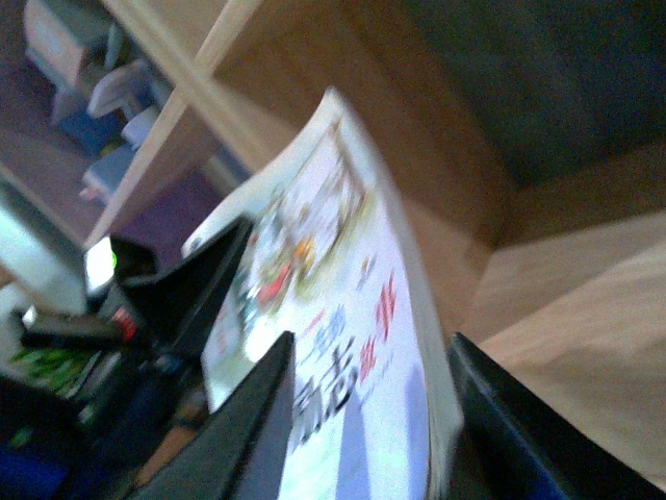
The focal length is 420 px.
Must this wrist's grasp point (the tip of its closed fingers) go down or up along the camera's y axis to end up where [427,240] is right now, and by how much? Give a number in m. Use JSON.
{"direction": "up", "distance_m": 0.038}

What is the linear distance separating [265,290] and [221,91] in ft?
0.637

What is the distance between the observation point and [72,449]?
0.703ft

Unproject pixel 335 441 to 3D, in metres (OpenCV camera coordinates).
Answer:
(0.001, 0.055, 0.121)

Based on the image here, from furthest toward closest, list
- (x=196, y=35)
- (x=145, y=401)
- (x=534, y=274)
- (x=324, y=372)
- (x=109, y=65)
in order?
(x=109, y=65) → (x=534, y=274) → (x=196, y=35) → (x=145, y=401) → (x=324, y=372)

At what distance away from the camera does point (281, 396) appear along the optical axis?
8.2 centimetres

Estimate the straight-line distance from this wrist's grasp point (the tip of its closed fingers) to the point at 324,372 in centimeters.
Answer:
4.4

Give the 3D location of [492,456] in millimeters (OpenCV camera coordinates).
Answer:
(30, 37, 76)

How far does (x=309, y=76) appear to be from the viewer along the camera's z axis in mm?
373

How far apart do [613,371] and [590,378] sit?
0.050 ft

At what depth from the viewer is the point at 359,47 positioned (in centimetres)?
42.9

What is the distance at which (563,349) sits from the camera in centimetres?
32.7

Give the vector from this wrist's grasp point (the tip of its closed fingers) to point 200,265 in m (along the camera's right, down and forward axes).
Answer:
(-0.081, -0.017, 0.127)

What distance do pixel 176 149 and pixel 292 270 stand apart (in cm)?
36.4

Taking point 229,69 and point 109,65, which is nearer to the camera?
point 229,69

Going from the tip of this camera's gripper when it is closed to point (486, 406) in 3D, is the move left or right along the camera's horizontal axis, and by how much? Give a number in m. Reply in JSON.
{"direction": "right", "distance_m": 0.021}

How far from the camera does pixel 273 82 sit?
34.5cm

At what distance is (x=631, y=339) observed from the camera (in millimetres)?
296

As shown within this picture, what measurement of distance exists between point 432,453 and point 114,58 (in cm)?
58.3

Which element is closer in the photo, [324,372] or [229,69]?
[324,372]

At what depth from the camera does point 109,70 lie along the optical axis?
20.25 inches

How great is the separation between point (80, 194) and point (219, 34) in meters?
0.693

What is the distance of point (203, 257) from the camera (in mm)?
226

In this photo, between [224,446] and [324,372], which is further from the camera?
[324,372]

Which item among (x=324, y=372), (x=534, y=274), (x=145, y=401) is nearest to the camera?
(x=324, y=372)

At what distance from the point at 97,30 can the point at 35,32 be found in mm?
93

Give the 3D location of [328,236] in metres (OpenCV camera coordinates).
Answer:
(-0.002, -0.007, 0.171)
